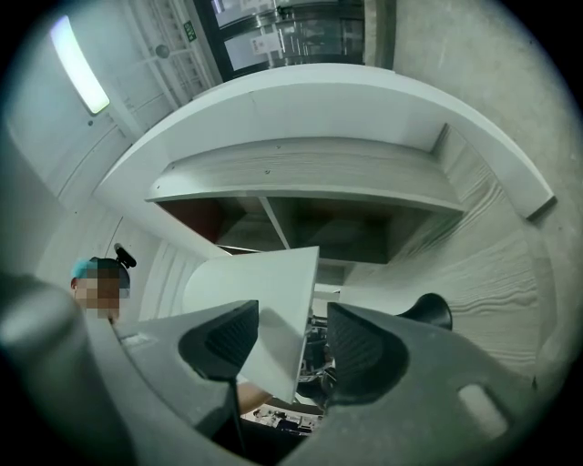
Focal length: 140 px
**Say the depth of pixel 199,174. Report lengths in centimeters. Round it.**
20 cm

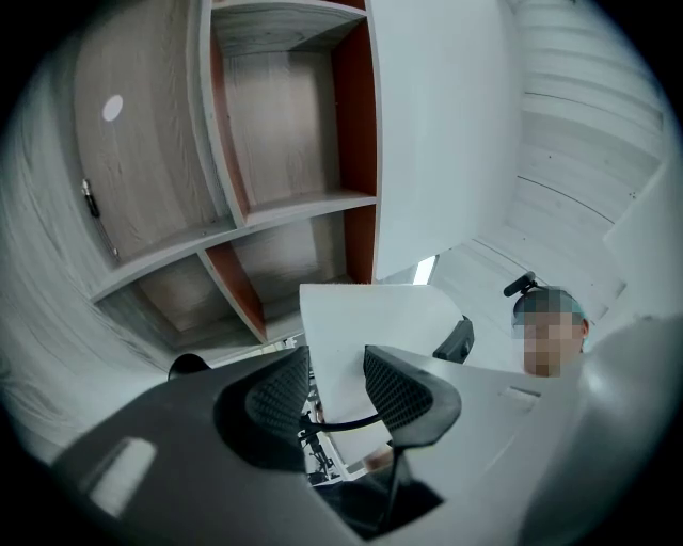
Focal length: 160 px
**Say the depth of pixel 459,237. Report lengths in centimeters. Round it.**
72 cm

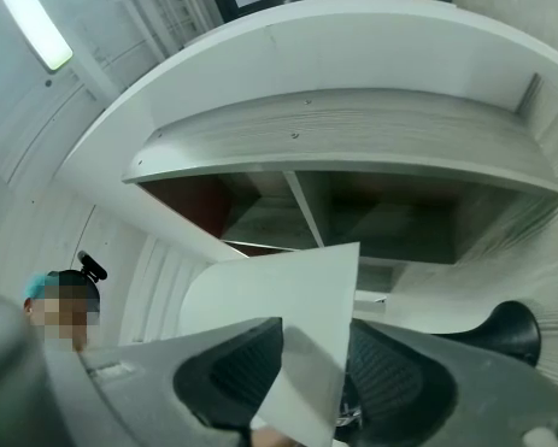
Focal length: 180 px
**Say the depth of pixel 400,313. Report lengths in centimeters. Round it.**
54 cm

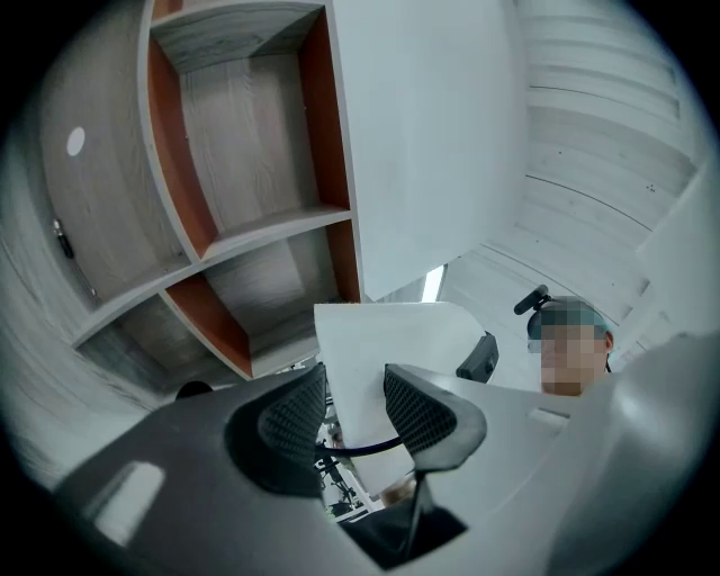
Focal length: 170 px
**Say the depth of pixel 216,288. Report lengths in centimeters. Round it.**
29 cm

